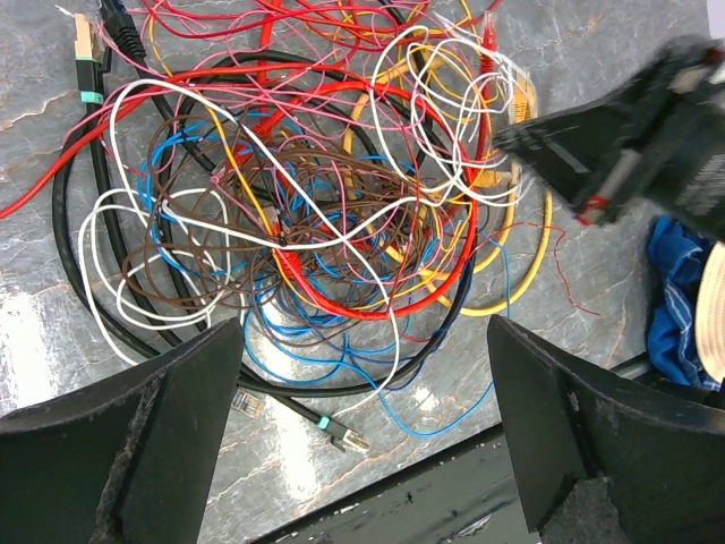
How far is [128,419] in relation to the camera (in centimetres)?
7.9

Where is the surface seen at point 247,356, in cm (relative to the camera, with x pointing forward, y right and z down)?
(28.5, -7.8, 5.3)

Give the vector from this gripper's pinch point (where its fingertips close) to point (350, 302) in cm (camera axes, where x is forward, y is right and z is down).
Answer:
(15.7, -1.1, 0.1)

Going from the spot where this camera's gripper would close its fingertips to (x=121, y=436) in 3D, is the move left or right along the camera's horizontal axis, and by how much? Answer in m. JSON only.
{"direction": "left", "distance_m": 0.042}

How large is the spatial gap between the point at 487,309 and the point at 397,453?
0.140m

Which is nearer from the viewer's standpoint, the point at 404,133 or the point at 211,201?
the point at 211,201

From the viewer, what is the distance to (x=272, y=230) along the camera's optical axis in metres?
0.266

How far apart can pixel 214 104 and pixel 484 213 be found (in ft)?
0.778

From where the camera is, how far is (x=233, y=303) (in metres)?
0.279

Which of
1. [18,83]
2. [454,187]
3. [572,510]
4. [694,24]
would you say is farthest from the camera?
[694,24]

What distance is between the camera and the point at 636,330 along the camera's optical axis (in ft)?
1.631

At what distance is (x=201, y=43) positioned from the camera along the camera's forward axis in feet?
0.897

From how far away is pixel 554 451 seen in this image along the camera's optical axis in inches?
3.75

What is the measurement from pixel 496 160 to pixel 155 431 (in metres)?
0.366

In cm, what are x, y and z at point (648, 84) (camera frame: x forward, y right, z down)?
(22.4, 14.3, -9.7)

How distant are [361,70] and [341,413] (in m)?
0.248

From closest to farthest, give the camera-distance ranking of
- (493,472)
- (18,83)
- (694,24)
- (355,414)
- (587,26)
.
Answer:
(18,83)
(355,414)
(493,472)
(587,26)
(694,24)

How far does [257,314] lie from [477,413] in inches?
8.38

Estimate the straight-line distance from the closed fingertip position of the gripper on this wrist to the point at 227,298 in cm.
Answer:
14.7

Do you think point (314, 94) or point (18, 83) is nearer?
point (18, 83)

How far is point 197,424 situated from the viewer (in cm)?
10.9

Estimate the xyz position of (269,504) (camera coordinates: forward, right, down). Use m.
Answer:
(0.289, -0.066, 0.152)

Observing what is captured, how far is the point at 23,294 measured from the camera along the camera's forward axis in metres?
0.228

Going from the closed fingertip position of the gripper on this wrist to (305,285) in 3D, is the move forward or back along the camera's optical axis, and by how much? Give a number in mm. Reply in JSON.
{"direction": "forward", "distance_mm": 124}

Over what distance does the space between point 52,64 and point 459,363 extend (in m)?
0.337

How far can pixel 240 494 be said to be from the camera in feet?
0.920
